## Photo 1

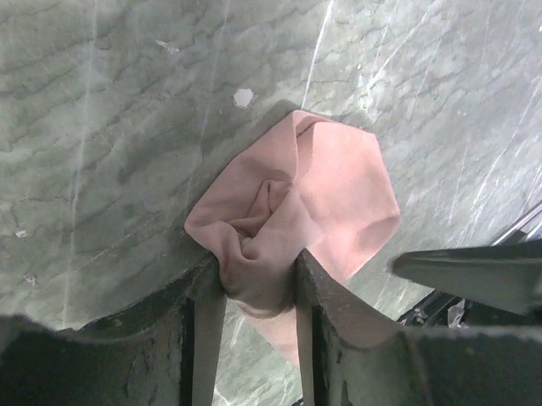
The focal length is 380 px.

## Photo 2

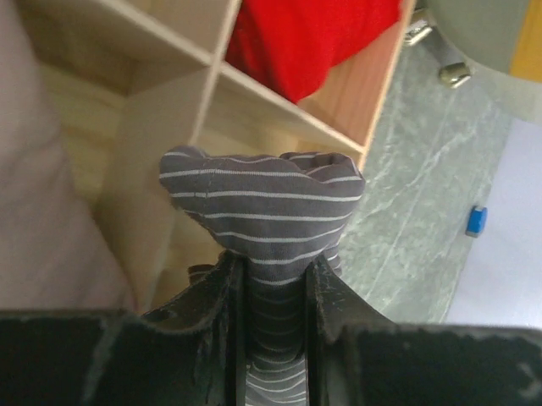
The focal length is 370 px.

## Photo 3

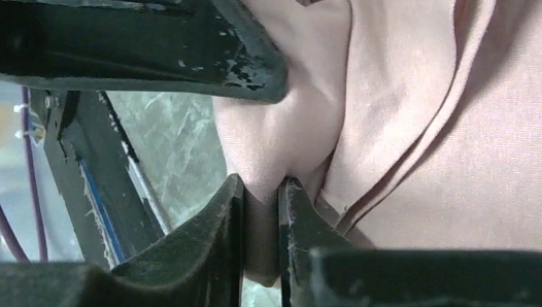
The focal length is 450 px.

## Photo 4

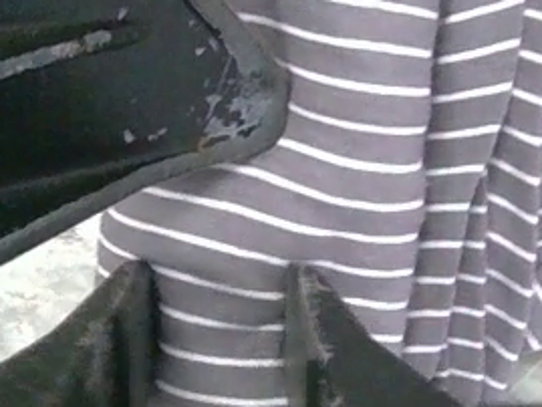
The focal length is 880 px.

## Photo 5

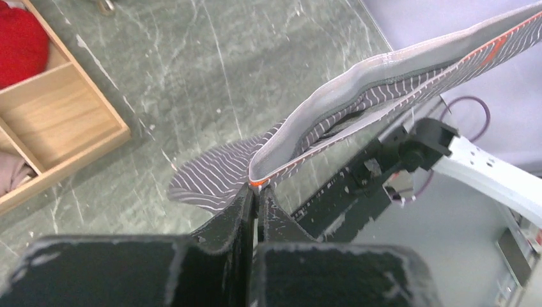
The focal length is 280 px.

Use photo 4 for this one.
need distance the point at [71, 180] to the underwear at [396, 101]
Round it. The point at [71, 180] and the underwear at [396, 101] are 6 cm apart.
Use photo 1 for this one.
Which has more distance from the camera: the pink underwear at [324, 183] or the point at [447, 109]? Seen from the camera, of the point at [447, 109] and the pink underwear at [324, 183] the further one is the point at [447, 109].
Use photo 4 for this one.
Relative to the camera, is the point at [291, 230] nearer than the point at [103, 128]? no
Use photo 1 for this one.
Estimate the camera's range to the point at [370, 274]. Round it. The point at [370, 274] lies at roughly 24 cm from the camera.
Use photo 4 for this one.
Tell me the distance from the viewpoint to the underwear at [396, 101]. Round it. The camera sees the underwear at [396, 101] at a depth of 14 cm.
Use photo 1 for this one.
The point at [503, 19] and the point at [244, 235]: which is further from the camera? Of the point at [503, 19] and the point at [244, 235], the more distant from the viewpoint is the point at [503, 19].
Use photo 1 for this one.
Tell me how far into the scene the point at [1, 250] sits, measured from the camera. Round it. The point at [1, 250] sits 10 cm from the camera.
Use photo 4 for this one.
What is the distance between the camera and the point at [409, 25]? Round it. The estimated depth of the point at [409, 25] from the camera is 14 cm.
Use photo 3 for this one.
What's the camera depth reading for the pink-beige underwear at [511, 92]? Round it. The distance between the lens and the pink-beige underwear at [511, 92] is 11 cm.
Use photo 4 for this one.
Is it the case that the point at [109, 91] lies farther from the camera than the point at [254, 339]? no
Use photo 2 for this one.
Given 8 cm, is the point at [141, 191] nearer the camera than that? no
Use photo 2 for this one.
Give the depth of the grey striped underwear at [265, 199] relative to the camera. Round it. The camera sees the grey striped underwear at [265, 199] at a depth of 11 cm.
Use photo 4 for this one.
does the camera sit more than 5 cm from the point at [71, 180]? yes
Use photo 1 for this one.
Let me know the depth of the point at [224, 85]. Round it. As far as I can tell, the point at [224, 85] is 12 cm from the camera.
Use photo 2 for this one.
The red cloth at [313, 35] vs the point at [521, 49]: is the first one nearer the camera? yes
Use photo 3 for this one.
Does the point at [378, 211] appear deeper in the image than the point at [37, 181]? no
